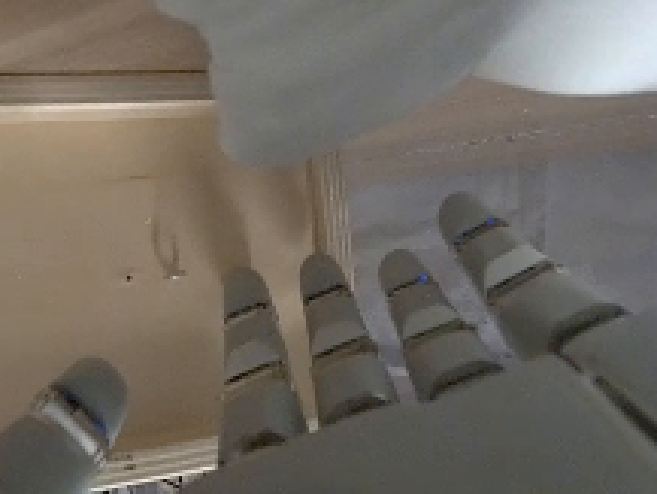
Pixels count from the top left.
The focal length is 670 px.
The photo places the point at <219, 240> at a depth of 8 inches.
From the viewpoint of this photo, the point at <610, 228> is 27 inches away.
From the viewpoint, the point at <649, 195> is farther than the point at <600, 74> by approximately 20 inches.
The nearer to the camera, of the point at <507, 131> and the point at <534, 174>, is the point at <507, 131>.
The camera is separated from the point at <382, 237> by 31 inches.
distance from the point at <382, 237> to the point at <649, 195> is roughly 11 inches
